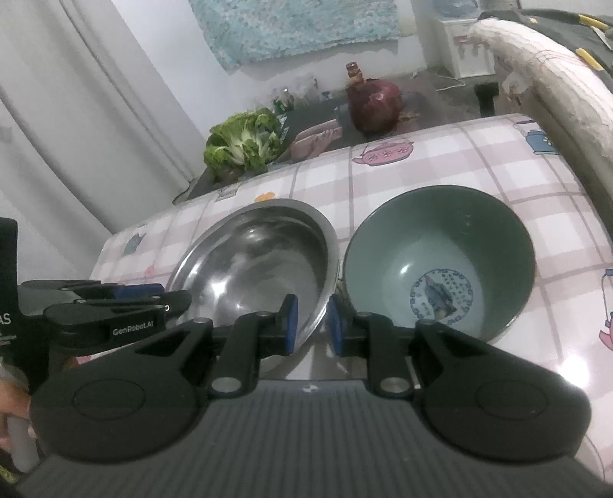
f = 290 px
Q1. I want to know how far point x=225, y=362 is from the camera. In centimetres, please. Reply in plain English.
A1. The camera sees point x=225, y=362 at a depth of 6.5 centimetres.

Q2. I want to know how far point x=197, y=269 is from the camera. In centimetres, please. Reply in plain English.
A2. From the viewpoint of this photo, point x=197, y=269 is 22.9 centimetres away.

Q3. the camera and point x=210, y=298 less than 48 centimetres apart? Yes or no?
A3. Yes.

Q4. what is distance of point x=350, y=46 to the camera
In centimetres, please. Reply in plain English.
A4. From where the picture was taken, point x=350, y=46 is about 150.2 centimetres away.

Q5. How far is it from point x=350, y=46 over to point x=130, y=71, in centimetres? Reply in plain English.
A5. The distance of point x=350, y=46 from point x=130, y=71 is about 132.9 centimetres.

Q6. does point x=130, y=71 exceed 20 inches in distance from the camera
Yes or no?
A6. Yes.

